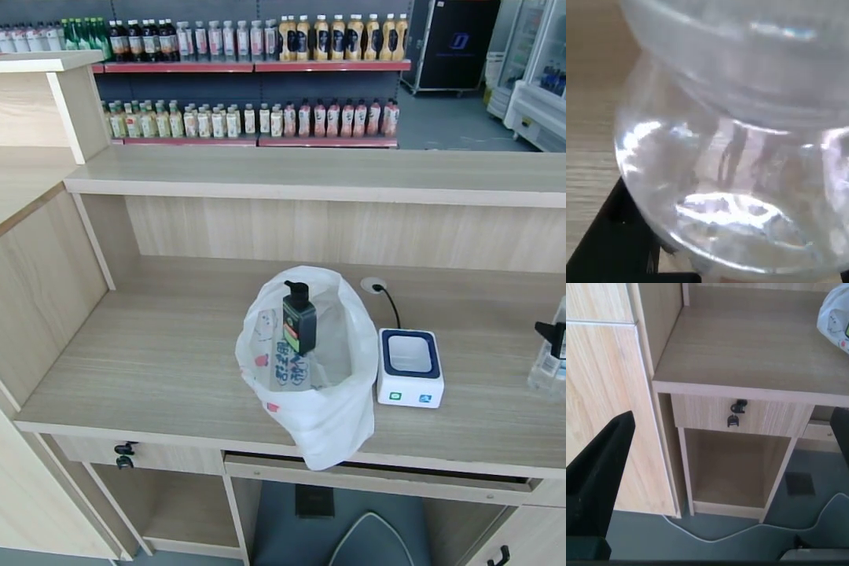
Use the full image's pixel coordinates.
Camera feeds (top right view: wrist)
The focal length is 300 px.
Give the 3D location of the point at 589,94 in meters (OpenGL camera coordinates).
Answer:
(-0.108, 0.043, -0.274)

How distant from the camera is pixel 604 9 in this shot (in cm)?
31.3

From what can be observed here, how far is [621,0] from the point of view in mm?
315

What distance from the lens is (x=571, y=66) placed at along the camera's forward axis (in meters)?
0.286

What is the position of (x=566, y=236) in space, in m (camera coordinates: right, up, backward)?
(-0.109, -0.073, -0.227)

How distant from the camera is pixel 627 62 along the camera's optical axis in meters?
0.284

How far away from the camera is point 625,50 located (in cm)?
29.1

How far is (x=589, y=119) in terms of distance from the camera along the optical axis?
0.866 ft

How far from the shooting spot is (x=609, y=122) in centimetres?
26.2

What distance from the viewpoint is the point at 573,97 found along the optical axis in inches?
10.76
